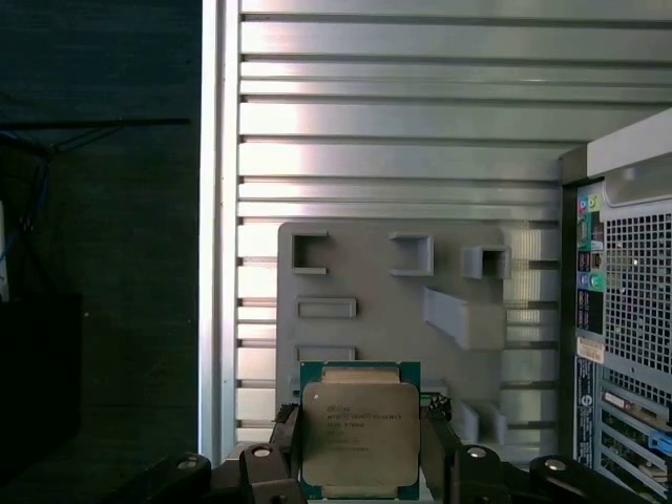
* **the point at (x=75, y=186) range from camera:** 1235 mm
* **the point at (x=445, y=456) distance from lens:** 118 mm
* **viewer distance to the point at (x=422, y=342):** 402 mm
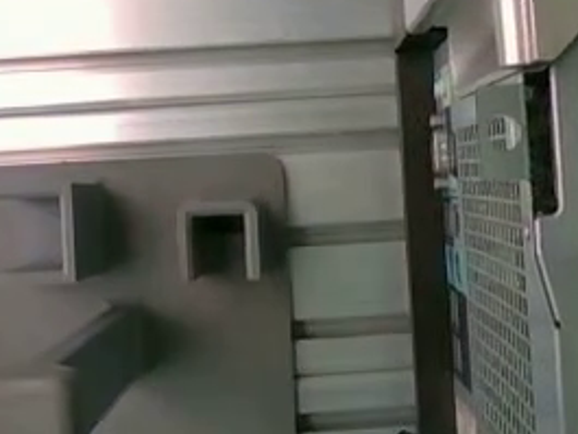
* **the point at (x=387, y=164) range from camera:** 371 mm
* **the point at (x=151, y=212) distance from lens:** 370 mm
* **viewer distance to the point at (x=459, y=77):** 305 mm
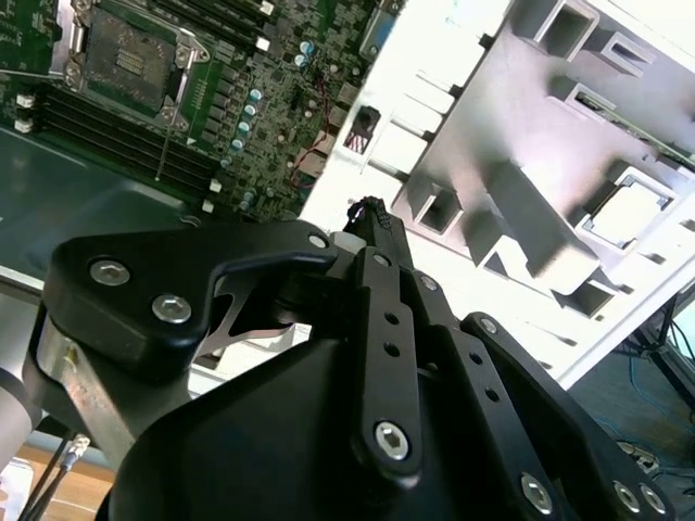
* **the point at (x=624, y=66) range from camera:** 291 mm
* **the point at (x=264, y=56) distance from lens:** 306 mm
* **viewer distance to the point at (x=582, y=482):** 83 mm
